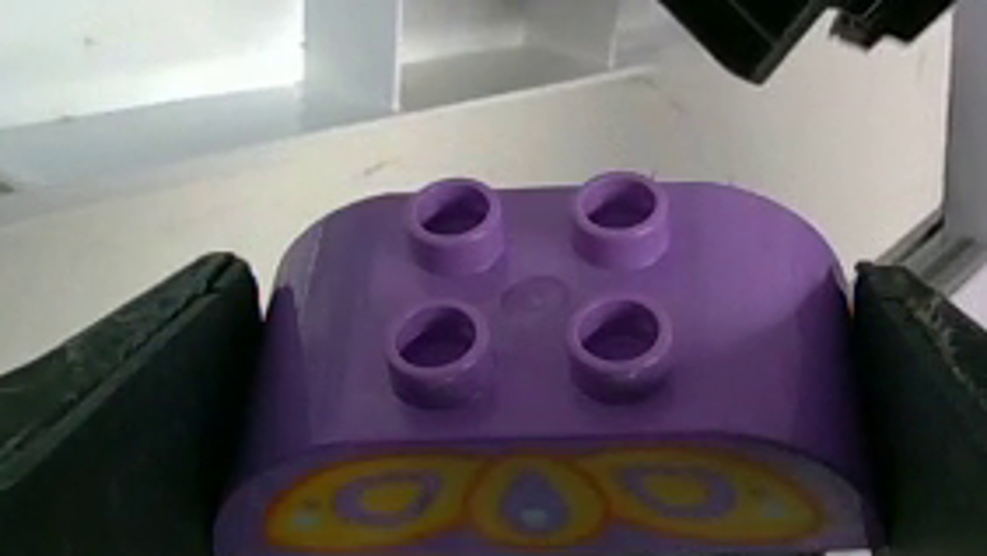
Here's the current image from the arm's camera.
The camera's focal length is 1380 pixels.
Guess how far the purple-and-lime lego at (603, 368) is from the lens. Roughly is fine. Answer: 12 cm
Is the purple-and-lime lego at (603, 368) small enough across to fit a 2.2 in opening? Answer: yes
